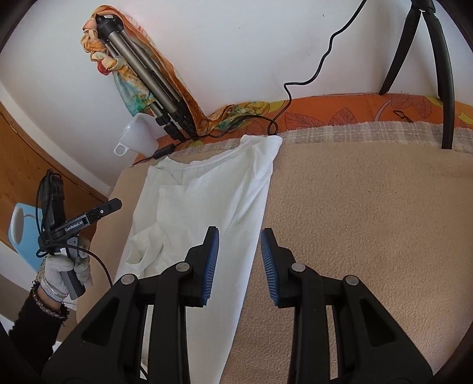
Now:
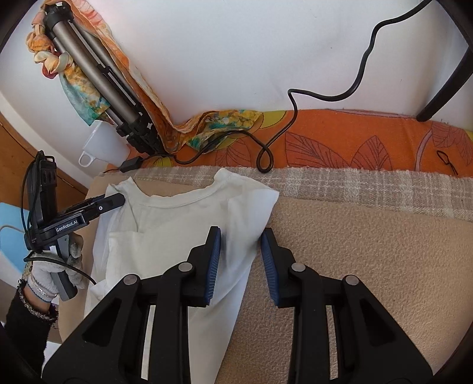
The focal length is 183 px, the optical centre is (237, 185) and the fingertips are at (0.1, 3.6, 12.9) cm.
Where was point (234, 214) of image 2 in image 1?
[257, 152]
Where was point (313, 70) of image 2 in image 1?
[298, 70]
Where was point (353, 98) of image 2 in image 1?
[329, 86]
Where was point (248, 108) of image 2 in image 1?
[258, 100]
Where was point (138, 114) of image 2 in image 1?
[179, 106]
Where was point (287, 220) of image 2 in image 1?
[288, 155]
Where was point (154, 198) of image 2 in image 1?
[193, 163]
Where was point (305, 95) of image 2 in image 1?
[294, 85]
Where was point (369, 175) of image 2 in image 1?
[339, 127]
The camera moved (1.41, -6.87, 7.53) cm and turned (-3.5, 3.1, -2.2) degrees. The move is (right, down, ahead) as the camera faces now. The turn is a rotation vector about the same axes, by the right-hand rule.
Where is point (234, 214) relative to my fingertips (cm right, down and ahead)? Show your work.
In image 1: (257, 152)
Lens distortion: small
Corrected for the turn = (257, 152) rotated by (3.5, -3.1, 2.2) degrees = (249, 141)
Shift in y = 141 - 214 = -73 px
Pixels from centre = 141 - 185 = -44 px
Depth = (focal length * move down - pixels from centre * move ahead) / shift = (183 * (-6.87) - (-44) * 7.53) / (-73) = (-1257.21 - (-331.32)) / (-73) = -925.89 / (-73) = 12.7 cm
Right of the camera = (x - centre x) * depth / focal length = (234 - 237) * 12.7 / 183 = -0.2 cm
Down from the camera = (y - centre y) * depth / focal length = (214 - 185) * 12.7 / 183 = 2.0 cm
From the fingertips = (right, down, depth) - fingertips = (-0.2, 2.0, 12.7) - (0.1, 3.6, 12.9) = (-0.3, -1.6, -0.2) cm
Would the fingertips close on that exact spot? maybe
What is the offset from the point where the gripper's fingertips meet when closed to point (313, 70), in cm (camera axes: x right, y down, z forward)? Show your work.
In image 1: (298, 70)
Lens distortion: too large to triangulate
Estimated depth ~ 13.6 cm
Right of the camera ~ 7.1 cm
Down from the camera ~ -10.8 cm
From the fingertips = (right, down, depth) - fingertips = (7.1, -10.8, 13.6) - (0.1, 3.6, 12.9) = (7.0, -14.4, 0.7) cm
Would the fingertips close on that exact spot? no
